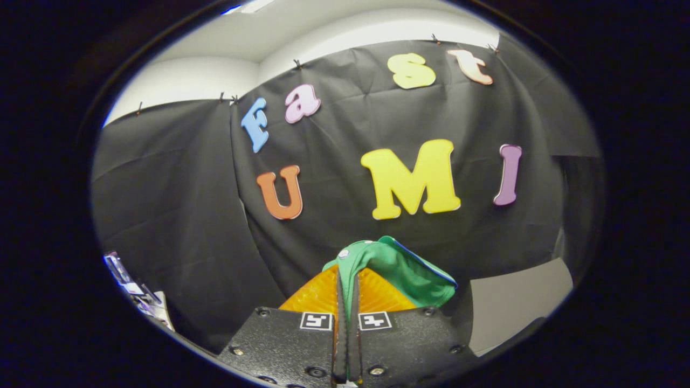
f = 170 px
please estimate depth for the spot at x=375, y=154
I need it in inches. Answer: 25.1 inches, roughly.
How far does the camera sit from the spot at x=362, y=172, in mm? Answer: Its depth is about 671 millimeters.
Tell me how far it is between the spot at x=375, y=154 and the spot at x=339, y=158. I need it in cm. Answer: approx 14.7 centimeters
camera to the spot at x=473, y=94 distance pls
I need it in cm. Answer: About 42.7 centimeters.
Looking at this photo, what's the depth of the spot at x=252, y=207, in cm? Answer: That's 86.6 centimeters.
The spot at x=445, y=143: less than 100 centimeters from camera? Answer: Yes
